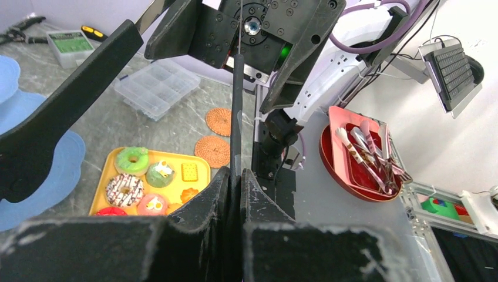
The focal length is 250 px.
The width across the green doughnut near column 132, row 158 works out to 64 millimeters.
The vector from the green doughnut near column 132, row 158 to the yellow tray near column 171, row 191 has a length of 107 millimeters.
